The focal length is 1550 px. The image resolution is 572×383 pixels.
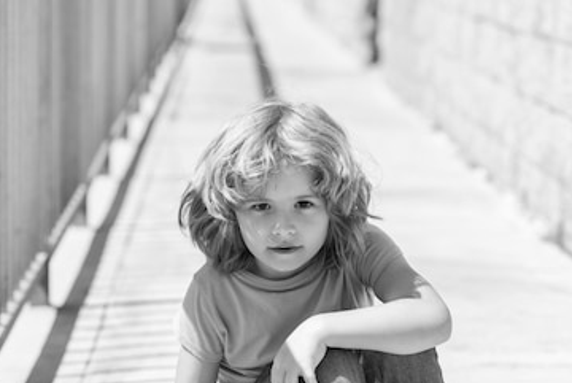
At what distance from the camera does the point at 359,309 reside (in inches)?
125

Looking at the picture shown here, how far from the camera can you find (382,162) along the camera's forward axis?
9.75 m

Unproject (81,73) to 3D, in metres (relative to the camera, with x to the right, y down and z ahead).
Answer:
(-0.91, -0.53, 6.95)

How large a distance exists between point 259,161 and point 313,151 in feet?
0.38

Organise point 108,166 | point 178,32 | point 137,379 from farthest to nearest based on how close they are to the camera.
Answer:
point 178,32 → point 108,166 → point 137,379

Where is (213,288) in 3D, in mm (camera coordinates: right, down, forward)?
(-155, 208, 3320)

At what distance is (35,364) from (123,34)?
5.05m

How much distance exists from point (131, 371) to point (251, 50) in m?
14.1

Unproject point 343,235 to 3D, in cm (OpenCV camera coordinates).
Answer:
(12, 10, 330)

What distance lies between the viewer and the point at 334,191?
3.21 metres

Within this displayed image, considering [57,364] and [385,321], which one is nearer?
[385,321]

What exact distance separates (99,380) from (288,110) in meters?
1.75

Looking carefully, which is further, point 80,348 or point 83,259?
point 83,259

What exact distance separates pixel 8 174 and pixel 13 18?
1.72ft

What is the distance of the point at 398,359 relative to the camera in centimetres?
315

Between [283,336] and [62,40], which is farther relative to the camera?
[62,40]

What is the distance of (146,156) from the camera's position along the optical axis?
964cm

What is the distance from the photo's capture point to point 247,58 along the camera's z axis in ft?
57.6

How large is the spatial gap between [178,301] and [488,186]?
137 inches

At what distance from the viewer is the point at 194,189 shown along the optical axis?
3361 mm

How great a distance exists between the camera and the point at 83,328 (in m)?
5.42

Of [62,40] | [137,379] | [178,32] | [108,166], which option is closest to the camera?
[137,379]

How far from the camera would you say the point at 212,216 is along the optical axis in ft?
11.1
